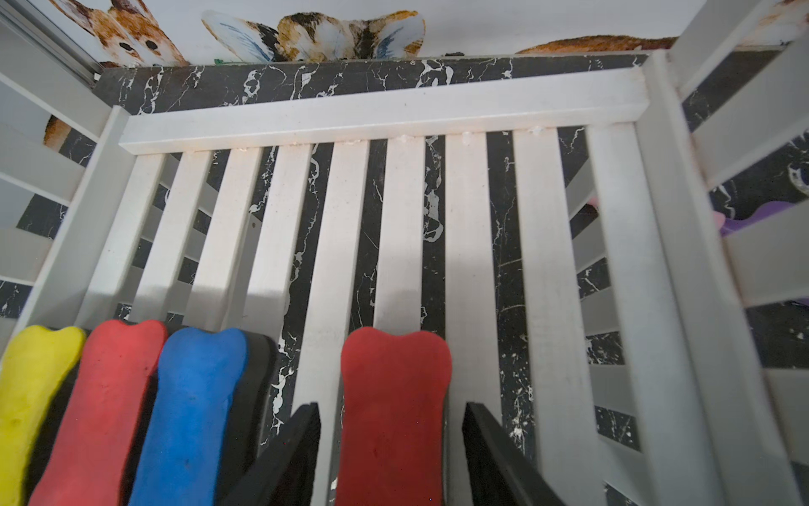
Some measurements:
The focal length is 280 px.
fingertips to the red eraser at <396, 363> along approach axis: 8mm
